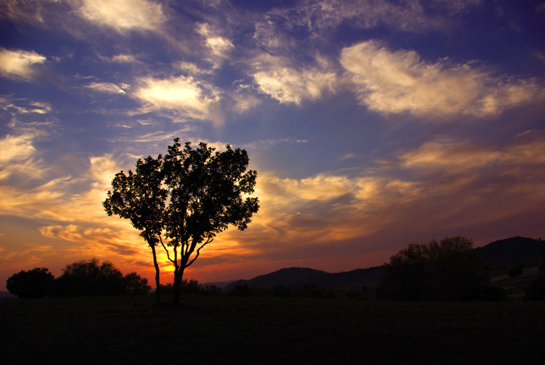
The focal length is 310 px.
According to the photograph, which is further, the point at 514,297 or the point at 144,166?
the point at 514,297

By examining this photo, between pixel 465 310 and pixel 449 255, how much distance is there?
42446 millimetres

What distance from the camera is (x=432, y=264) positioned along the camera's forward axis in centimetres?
6912

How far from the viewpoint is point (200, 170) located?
110 feet

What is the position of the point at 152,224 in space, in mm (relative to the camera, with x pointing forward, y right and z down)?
(33875, -13047, 4590)

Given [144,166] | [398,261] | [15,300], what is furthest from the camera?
[398,261]

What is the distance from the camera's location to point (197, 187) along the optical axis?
110 feet

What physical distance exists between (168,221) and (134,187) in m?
5.21

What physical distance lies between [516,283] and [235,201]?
74626mm

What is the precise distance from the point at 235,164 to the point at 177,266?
12.8 m

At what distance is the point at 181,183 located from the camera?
110 ft

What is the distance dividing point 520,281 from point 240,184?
254ft

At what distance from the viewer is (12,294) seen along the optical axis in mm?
63062

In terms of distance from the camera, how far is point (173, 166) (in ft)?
110

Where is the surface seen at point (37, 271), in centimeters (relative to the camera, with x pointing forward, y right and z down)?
(6462, -4889, 1865)

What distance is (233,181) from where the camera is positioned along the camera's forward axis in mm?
34969

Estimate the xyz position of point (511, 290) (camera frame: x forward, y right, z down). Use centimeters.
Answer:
(6494, 4994, 2265)

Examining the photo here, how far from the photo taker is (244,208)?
35438 mm

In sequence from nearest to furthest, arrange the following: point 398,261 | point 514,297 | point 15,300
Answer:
point 15,300
point 514,297
point 398,261

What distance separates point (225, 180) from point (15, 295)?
60.1m

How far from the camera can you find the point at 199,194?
1342 inches

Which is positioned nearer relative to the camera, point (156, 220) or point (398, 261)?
point (156, 220)
